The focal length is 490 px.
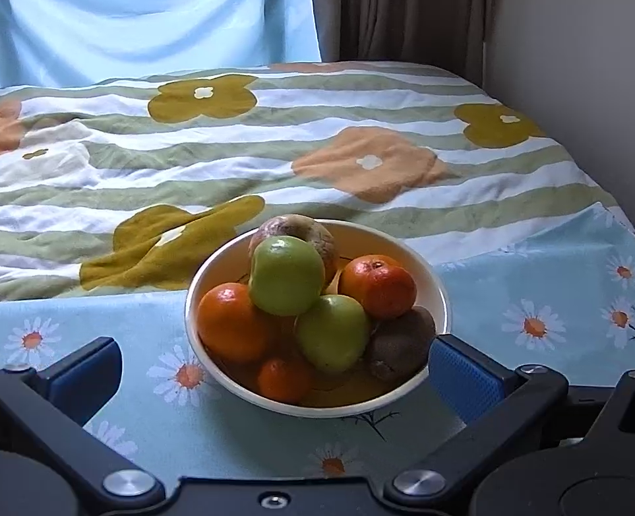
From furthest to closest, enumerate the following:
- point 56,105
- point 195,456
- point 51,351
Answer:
1. point 56,105
2. point 51,351
3. point 195,456

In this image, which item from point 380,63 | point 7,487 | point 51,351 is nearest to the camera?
point 7,487

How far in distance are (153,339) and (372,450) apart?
0.19m

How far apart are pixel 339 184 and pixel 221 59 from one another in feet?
2.99

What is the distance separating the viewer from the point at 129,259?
2.310ft

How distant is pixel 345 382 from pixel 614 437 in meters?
0.28

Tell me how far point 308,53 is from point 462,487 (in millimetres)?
1687

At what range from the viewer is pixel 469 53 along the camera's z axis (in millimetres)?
1432

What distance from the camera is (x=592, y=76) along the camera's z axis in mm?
991

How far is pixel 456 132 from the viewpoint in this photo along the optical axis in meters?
1.04

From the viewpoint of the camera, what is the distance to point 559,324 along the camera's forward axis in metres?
0.40

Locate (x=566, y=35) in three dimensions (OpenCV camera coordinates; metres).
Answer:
(0.646, -0.549, 1.042)

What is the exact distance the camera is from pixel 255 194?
80.2 centimetres

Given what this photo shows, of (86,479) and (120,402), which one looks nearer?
(86,479)

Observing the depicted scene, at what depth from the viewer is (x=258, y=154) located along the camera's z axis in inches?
37.26

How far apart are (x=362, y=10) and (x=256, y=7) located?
0.35 metres

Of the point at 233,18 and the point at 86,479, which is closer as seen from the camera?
the point at 86,479

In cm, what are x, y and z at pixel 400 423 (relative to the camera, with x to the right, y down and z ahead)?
(5.9, 11.5, 32.5)

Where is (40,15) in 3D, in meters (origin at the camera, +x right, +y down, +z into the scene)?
(-0.884, -0.780, 1.261)

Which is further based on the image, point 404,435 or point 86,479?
point 404,435

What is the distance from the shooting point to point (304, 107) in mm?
1086

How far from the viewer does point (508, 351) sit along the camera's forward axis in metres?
0.37

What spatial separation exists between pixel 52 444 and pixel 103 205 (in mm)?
836
